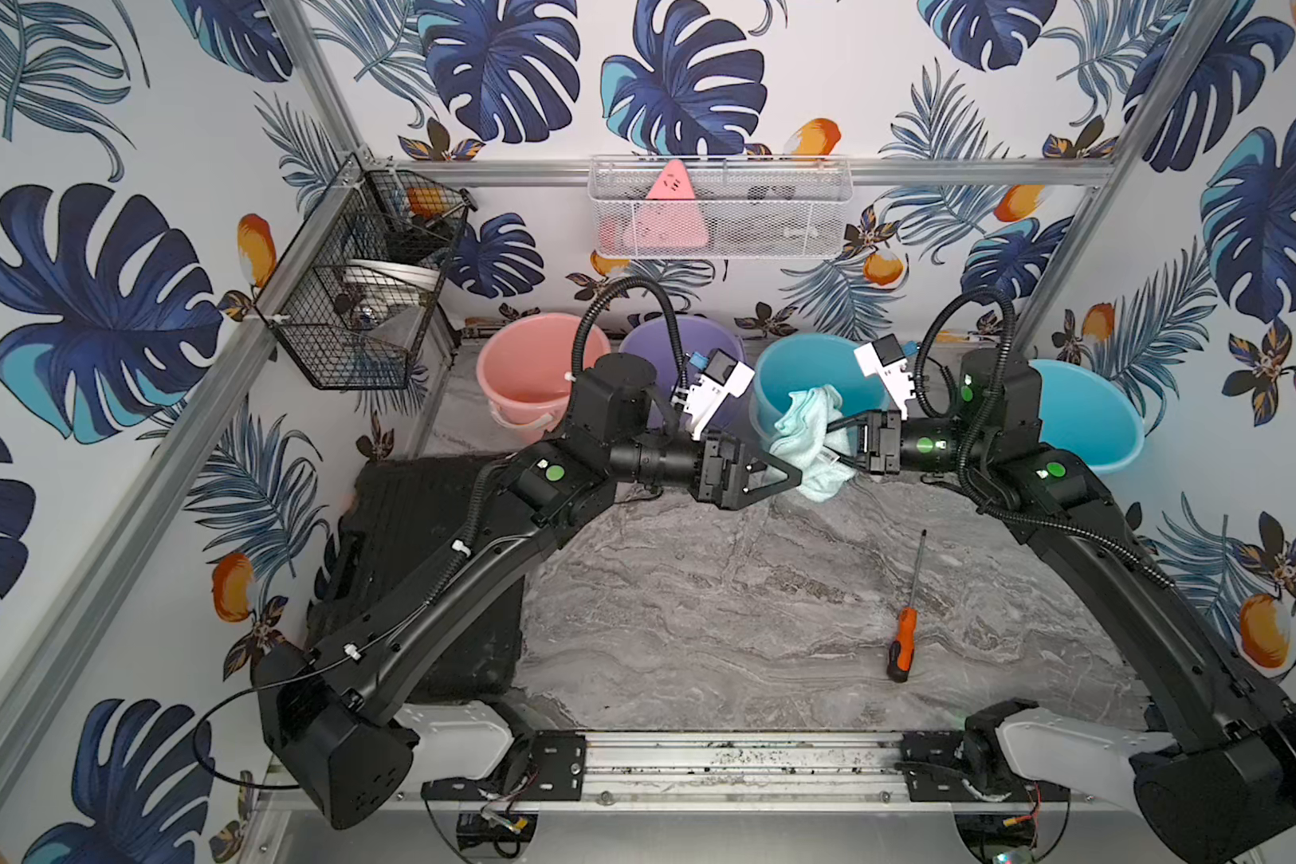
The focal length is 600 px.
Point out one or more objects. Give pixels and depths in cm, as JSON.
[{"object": "black wire basket", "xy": [351, 304], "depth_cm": 84.5}, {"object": "orange handled screwdriver", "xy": [900, 662], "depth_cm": 81.9}, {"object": "pink triangular sponge", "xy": [669, 217], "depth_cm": 92.5}]
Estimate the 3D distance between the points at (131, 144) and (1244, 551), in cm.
129.9
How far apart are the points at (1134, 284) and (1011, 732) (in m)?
0.694
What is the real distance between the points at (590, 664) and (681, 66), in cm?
85.4
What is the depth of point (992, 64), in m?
0.839
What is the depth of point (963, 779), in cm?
74.8
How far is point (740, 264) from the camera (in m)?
1.123
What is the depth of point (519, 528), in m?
0.475
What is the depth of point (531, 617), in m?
0.887
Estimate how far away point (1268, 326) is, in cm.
69.9
